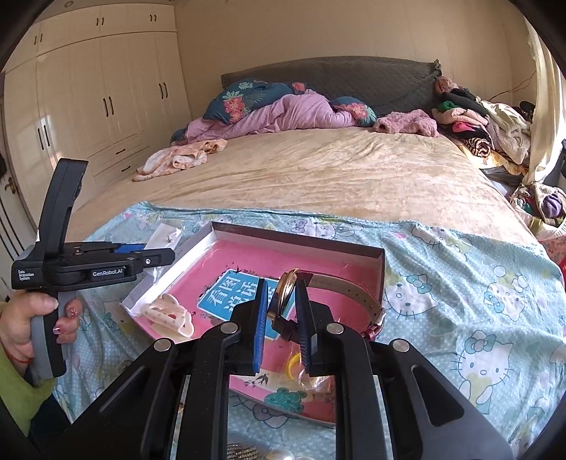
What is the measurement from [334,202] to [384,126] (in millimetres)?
961

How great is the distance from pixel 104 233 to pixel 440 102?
2226 millimetres

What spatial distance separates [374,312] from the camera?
12.3cm

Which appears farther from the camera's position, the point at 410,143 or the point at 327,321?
the point at 410,143

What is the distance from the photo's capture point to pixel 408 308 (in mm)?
224

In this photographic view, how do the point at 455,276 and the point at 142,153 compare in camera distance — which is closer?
the point at 455,276

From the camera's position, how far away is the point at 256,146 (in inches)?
41.30

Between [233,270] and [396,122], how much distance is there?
1.297 metres

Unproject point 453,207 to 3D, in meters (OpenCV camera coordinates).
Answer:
(0.410, -0.059, 0.395)

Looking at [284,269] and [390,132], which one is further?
[390,132]

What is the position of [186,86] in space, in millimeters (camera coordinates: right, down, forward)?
(-1290, -1982, 2242)

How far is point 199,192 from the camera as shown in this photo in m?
0.617

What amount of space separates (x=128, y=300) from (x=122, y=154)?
2.300 metres

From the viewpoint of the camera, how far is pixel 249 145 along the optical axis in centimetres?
110.4

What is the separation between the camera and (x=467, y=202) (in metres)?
0.407

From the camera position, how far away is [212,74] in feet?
6.678

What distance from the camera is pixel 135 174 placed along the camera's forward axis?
1034 mm

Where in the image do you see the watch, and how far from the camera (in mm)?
[283,297], 118 mm
